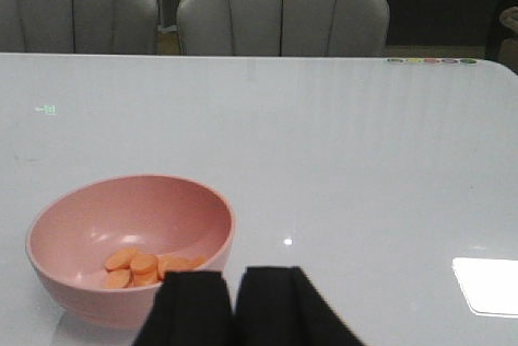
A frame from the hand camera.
Robot, how far are your fingertips from the bowl located at (x=160, y=214)?
(A) 0.203 metres (B) 0.310 metres

(B)

